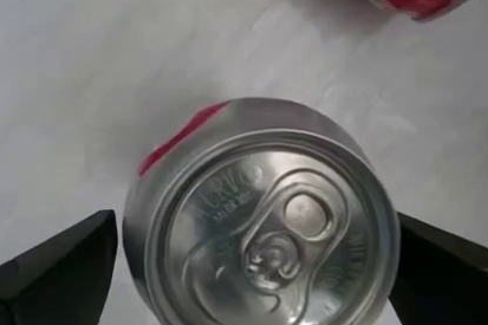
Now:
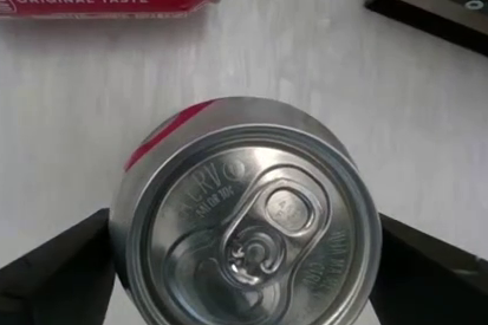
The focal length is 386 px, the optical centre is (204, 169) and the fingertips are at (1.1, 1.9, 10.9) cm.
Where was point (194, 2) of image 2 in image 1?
[408, 6]
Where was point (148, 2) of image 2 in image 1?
out of view
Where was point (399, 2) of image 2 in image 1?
out of view
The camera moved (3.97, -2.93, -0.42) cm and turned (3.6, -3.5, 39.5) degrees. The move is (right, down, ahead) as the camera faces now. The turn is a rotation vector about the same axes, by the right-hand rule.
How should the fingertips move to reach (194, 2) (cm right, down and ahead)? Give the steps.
Match in image 1: (408, 6)
Lens distortion: small
Without the rotation = (408, 6) rotated by (-3.6, 3.5, -39.5) degrees = (287, -69)
Shift in x = 287 - 194 = 93 px
Pixels from centre = 287 - 204 = 83 px
Depth = (focal length · move right - pixels from centre · move ahead) / shift = (386 · 3.97 - 83 · (-0.42)) / 93 = (1532.42 - (-34.86)) / 93 = 1567.28 / 93 = 16.9 cm
Right of the camera = (x - centre x) · depth / focal length = (194 - 204) · 16.9 / 386 = -0.4 cm
Down from the camera = (y - centre y) · depth / focal length = (2 - 169) · 16.9 / 386 = -7.3 cm
Offset = (right, down, depth) - fingertips = (-0.4, -7.3, 16.9) - (1.1, 1.9, 10.9) = (-1.5, -9.2, 6.0) cm
Would the fingertips close on that exact spot? no
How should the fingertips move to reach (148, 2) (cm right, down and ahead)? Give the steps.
Match in image 1: out of view, so can't triangulate
Estimated depth ≈ 15.9 cm
Right of the camera = (x - centre x) · depth / focal length = (148 - 204) · 15.9 / 386 = -2.3 cm
Down from the camera = (y - centre y) · depth / focal length = (2 - 169) · 15.9 / 386 = -6.9 cm
Offset = (right, down, depth) - fingertips = (-2.3, -6.9, 15.9) - (1.1, 1.9, 10.9) = (-3.4, -8.8, 5.0) cm
Would the fingertips close on that exact spot? no
